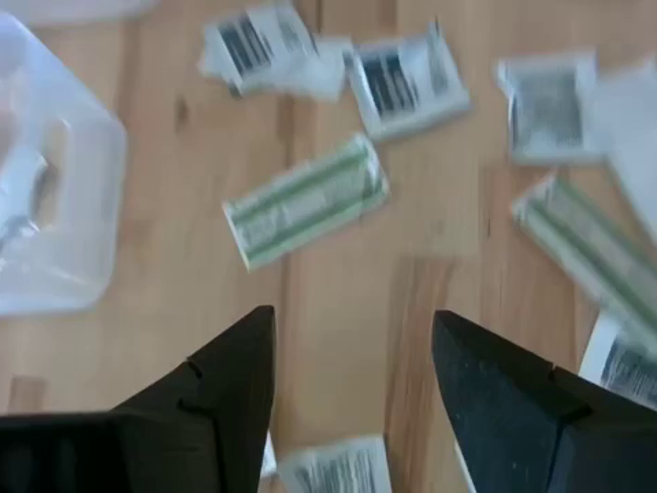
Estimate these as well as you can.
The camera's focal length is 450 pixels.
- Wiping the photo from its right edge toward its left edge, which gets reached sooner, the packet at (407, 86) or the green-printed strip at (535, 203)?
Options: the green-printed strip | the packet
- the green-printed strip
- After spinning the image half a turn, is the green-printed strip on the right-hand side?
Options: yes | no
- no
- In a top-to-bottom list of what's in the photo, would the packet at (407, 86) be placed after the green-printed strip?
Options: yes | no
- no
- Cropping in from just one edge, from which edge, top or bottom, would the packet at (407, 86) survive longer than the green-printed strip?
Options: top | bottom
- bottom
